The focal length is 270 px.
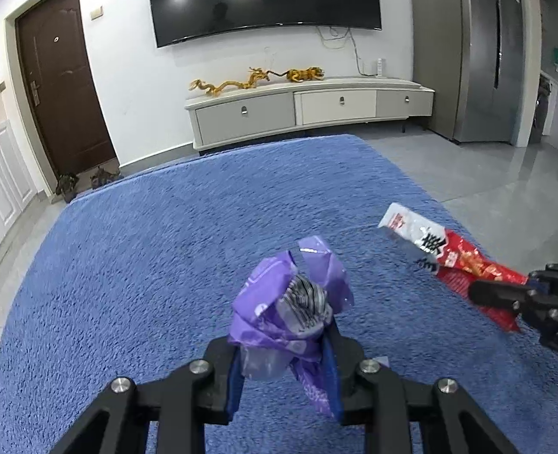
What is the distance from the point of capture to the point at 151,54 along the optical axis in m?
1.29

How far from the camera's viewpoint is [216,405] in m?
0.06

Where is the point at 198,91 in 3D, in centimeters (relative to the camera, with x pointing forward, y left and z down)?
(148.7, 51.2, -87.0)

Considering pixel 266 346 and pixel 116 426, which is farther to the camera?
pixel 266 346

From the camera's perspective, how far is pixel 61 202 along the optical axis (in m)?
1.68

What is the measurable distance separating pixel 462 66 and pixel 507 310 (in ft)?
6.72

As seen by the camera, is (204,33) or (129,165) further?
(129,165)

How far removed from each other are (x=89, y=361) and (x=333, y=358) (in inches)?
8.66

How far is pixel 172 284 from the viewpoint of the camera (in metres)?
0.23

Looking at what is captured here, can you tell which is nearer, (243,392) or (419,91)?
(243,392)

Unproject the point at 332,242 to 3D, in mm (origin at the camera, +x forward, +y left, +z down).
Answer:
(259, -53, 15)

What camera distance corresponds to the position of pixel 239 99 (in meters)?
1.39

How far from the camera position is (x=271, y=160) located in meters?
0.42

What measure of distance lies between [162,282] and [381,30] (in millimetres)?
2153

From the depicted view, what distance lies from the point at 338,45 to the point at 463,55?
92.9 cm

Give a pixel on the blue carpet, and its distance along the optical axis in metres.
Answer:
[159, 258], 0.264 metres

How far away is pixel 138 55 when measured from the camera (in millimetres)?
1258

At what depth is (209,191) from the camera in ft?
1.20

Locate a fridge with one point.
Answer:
[483,51]

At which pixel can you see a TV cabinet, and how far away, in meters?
(310, 107), 1.550 meters

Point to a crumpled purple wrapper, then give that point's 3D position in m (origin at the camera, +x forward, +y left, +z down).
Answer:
[289, 306], at (0.085, -0.003, 0.026)

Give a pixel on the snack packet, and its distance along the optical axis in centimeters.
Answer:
(449,254), 15.5 centimeters

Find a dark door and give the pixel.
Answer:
[60, 86]
